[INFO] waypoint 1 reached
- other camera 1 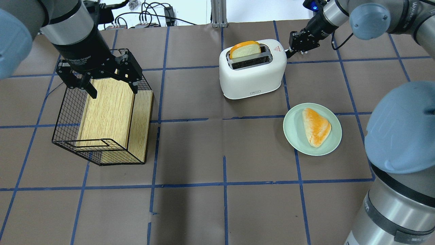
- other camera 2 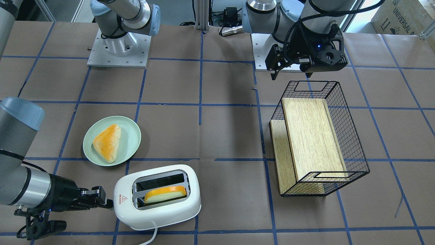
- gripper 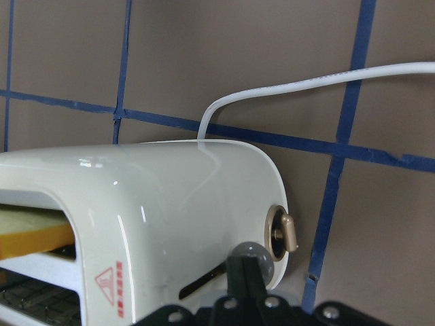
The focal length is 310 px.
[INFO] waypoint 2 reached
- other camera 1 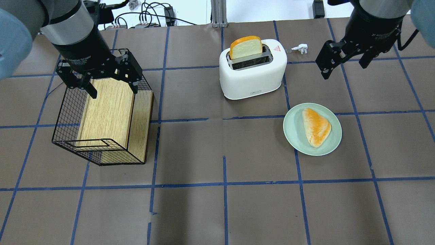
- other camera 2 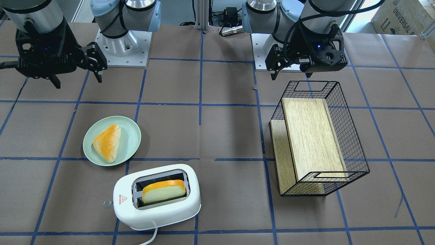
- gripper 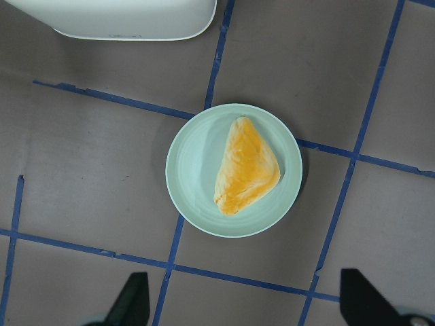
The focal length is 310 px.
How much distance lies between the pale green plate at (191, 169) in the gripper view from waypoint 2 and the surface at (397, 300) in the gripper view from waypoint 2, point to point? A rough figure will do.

roughly 16 in

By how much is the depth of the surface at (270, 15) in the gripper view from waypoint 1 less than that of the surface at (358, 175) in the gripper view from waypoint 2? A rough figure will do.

9 in

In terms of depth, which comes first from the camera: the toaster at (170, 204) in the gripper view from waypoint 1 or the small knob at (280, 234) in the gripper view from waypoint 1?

the toaster

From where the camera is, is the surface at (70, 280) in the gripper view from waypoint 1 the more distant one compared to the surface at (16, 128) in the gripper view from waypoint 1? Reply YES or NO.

NO

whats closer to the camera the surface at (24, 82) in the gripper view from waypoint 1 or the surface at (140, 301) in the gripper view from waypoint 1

the surface at (140, 301) in the gripper view from waypoint 1

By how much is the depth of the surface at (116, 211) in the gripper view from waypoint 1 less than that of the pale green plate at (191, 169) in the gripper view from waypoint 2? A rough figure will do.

13 in

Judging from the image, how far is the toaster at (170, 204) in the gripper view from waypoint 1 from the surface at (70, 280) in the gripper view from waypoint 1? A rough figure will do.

roughly 3 in

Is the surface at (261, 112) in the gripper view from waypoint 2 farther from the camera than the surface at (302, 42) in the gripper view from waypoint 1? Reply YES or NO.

YES

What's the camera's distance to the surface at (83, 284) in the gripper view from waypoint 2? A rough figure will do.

roughly 20 in

